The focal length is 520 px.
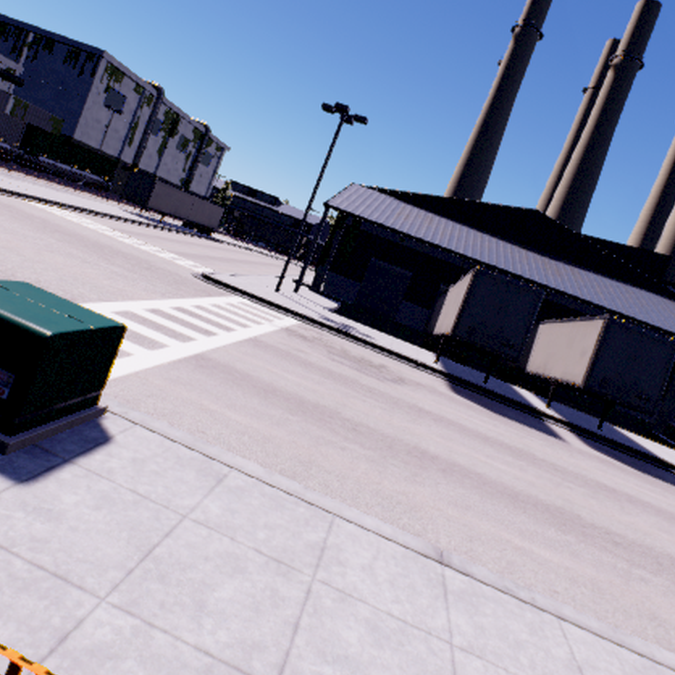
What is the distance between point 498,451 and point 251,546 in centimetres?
935

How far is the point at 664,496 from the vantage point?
50.1 feet

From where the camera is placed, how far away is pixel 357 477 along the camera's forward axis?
8.00 m

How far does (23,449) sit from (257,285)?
71.4 feet

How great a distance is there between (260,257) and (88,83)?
95.0 feet

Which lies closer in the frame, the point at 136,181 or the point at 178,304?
the point at 178,304

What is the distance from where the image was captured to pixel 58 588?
358 centimetres

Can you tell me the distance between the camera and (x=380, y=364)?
1870 cm

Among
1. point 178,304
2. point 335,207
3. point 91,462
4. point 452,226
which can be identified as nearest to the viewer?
point 91,462

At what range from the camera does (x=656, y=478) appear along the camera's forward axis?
17.5 meters

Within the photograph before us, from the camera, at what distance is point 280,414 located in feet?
30.8

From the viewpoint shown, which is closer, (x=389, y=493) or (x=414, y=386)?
(x=389, y=493)

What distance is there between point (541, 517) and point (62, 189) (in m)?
45.0

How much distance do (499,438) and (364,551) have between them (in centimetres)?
980

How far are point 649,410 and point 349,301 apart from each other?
798 inches

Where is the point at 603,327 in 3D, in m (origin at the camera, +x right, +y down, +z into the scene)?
(9.65, -0.45, 18.75)

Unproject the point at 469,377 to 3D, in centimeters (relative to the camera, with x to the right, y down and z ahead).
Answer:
(569, 160, 2259)

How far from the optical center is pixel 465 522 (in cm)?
795

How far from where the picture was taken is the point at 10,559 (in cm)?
365

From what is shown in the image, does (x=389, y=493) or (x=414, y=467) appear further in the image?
(x=414, y=467)

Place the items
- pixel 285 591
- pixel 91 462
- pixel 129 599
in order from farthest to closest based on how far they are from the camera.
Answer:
pixel 91 462 > pixel 285 591 > pixel 129 599

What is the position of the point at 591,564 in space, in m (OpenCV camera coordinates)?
(3.86, 3.38, 8.27)

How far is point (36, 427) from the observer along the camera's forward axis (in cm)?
507
